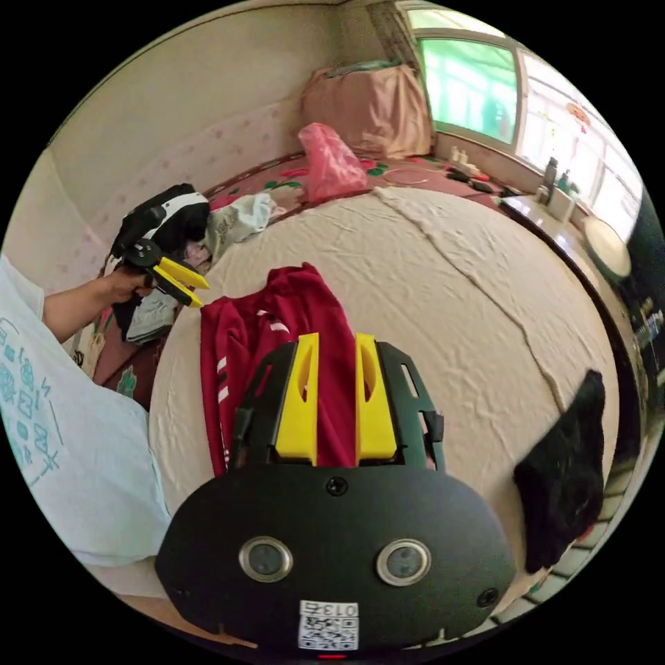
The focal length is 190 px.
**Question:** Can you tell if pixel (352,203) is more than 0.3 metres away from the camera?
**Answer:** Yes.

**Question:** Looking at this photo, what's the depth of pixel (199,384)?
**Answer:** Estimated at 29.9 centimetres.

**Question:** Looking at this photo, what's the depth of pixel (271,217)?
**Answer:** The depth is 52.7 centimetres.

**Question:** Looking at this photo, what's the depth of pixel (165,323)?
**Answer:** 45.7 centimetres.

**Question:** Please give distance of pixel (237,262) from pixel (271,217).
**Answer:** ~21.2 centimetres

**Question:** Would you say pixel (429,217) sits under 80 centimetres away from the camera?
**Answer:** Yes.

